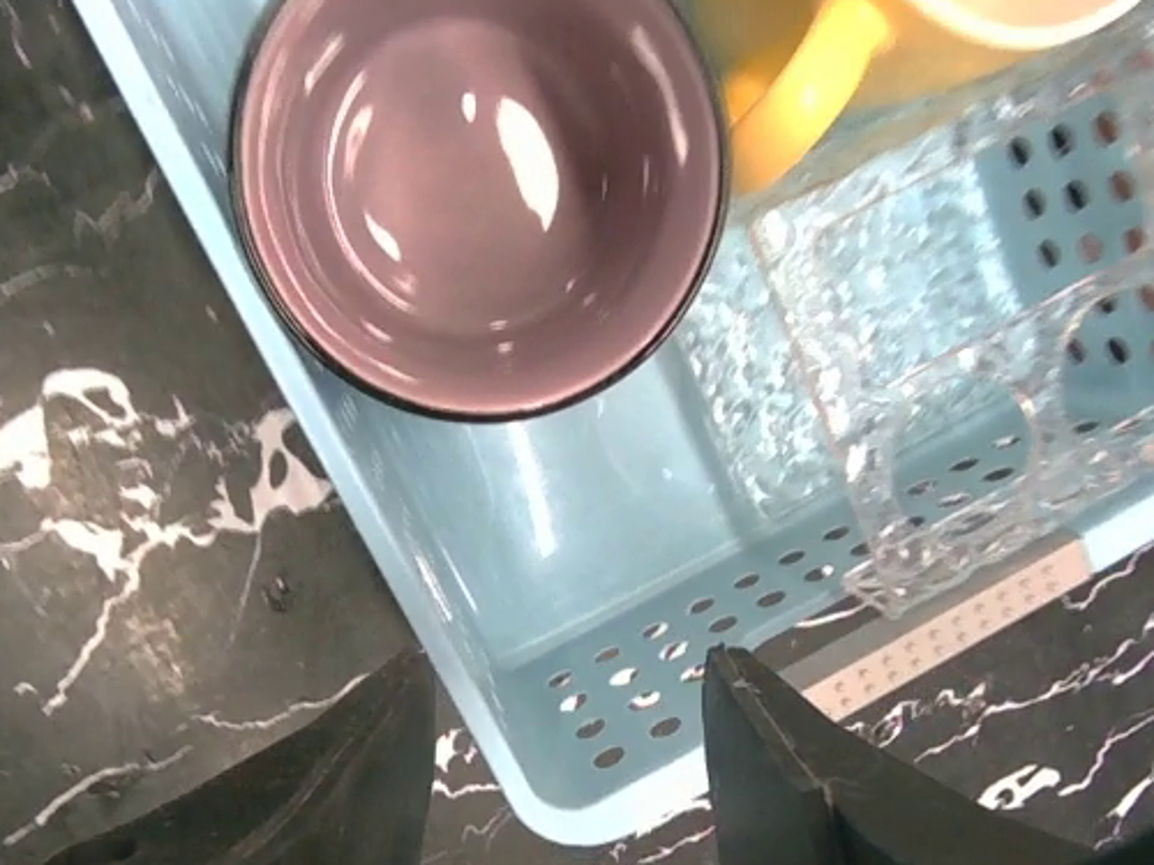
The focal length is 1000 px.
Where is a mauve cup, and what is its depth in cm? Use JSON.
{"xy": [481, 178], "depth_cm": 18.2}
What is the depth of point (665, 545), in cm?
29.3
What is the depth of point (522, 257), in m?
0.19
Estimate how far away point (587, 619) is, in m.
0.29
